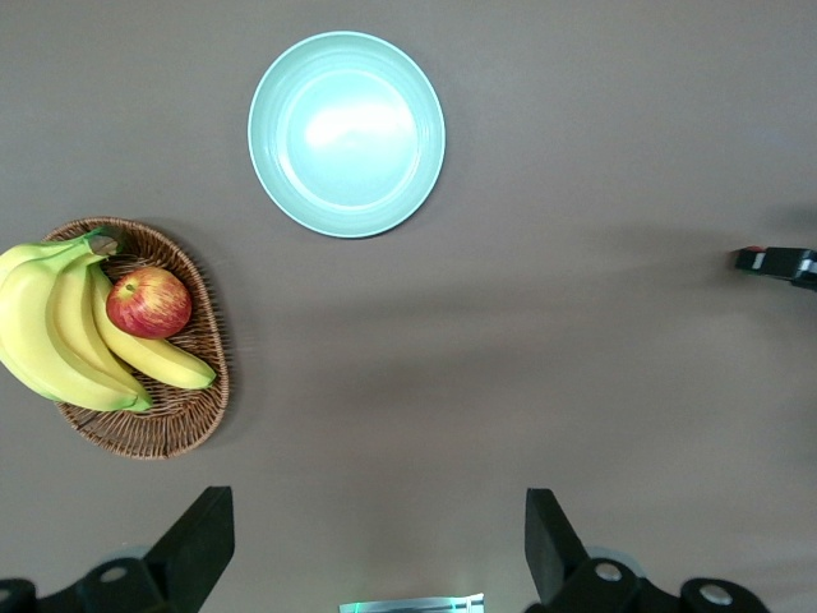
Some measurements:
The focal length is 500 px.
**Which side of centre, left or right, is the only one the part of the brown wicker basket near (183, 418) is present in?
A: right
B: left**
B

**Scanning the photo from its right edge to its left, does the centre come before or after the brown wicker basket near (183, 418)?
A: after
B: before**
B

